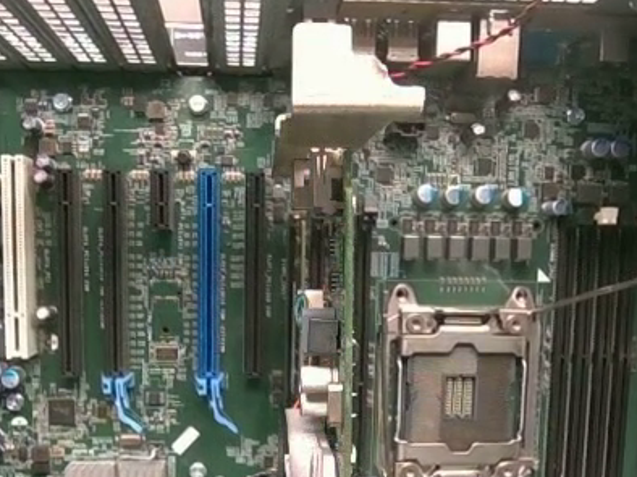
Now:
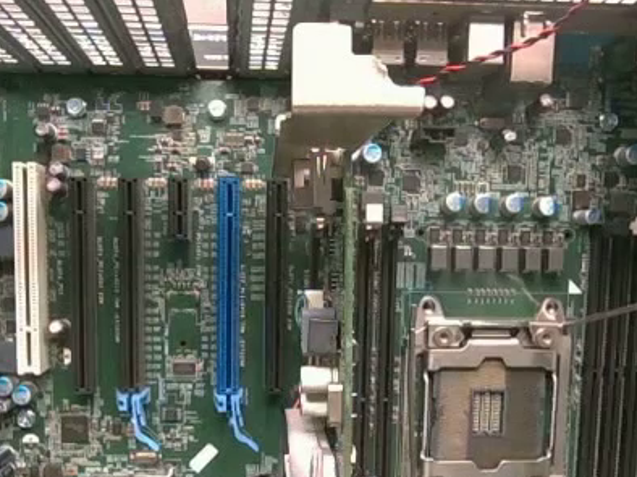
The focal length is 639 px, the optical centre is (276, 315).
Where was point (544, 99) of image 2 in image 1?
[511, 94]
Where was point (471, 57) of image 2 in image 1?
[438, 53]
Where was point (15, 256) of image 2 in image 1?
[3, 245]
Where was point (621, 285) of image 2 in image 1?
[588, 273]
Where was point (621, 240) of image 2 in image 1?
[587, 229]
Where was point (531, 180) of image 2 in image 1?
[500, 172]
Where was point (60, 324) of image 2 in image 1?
[47, 310]
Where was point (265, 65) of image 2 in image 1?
[243, 62]
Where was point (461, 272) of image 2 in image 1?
[433, 261]
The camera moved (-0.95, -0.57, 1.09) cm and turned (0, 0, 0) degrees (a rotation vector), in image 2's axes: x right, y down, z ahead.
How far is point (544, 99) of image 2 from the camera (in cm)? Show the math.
Same point in image 1: (511, 94)
Lens distortion: small
Without the rotation = (511, 94) rotated by (0, 0, 0) degrees = (511, 94)
Parallax in x = 511 - 544 = -33 px
Pixels from centre = 511 - 276 = 235 px
Depth = (focal length × move right - pixels from centre × move ahead) / parallax = (639 × (-0.95) - 235 × 1.09) / (-33) = (-607.05 - 256.15) / (-33) = -863.2 / (-33) = 26.2 cm
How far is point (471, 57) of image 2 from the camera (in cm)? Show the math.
Same point in image 1: (438, 53)
Lens distortion: small
Without the rotation = (438, 53) rotated by (0, 0, 0) degrees = (438, 53)
Parallax in x = 438 - 471 = -33 px
Pixels from centre = 438 - 276 = 162 px
Depth = (focal length × move right - pixels from centre × move ahead) / parallax = (639 × (-0.95) - 162 × 1.09) / (-33) = (-607.05 - 176.58) / (-33) = -783.63 / (-33) = 23.7 cm
